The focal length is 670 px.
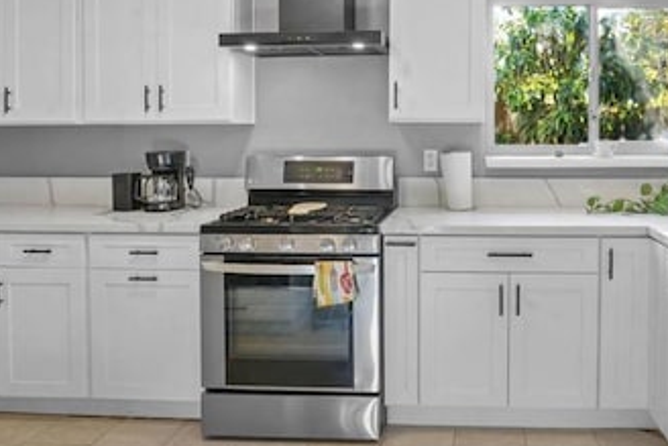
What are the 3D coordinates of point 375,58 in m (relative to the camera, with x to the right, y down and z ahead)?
(0.22, -0.86, 3.44)

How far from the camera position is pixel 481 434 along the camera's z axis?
2891 millimetres

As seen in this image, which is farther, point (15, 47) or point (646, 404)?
point (15, 47)

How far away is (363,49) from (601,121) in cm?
130

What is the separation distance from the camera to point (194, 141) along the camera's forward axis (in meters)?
3.73

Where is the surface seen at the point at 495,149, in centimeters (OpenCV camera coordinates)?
(86, -39, 344)

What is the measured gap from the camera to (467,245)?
2.83 metres

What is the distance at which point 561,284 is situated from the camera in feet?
9.07

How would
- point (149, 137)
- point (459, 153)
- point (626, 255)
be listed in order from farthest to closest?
1. point (149, 137)
2. point (459, 153)
3. point (626, 255)

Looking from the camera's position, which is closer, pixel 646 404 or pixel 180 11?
pixel 646 404

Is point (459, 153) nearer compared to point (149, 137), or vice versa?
point (459, 153)

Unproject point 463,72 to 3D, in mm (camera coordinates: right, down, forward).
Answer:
(617, -718, 3091)

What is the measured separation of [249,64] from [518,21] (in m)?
1.43

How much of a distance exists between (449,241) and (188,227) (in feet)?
3.72

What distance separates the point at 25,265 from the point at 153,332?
0.65m

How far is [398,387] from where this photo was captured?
296 cm

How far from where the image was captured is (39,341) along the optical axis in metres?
3.33

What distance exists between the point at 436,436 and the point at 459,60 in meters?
1.68

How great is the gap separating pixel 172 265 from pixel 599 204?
2001 millimetres

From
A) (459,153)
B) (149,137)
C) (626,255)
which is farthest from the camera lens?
(149,137)

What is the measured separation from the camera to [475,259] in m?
2.83

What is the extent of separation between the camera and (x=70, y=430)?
10.6 ft

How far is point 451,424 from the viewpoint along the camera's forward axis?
297cm
